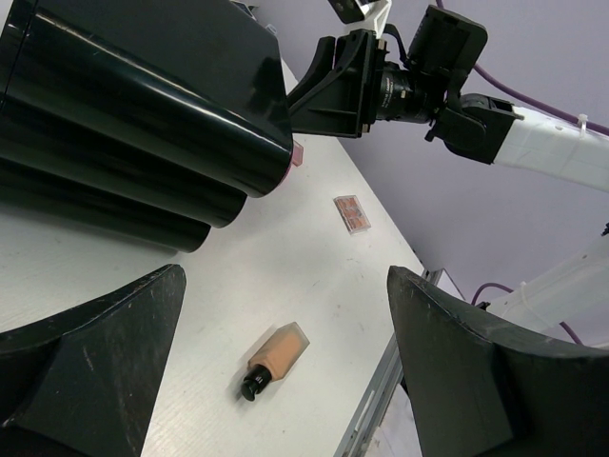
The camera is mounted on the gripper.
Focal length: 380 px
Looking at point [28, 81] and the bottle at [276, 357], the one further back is the bottle at [276, 357].
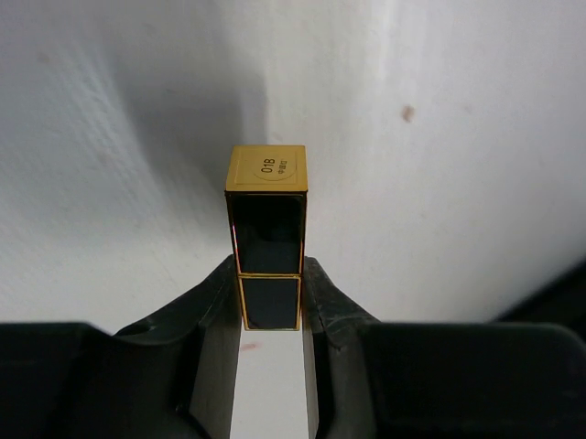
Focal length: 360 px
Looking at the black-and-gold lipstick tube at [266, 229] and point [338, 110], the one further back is point [338, 110].
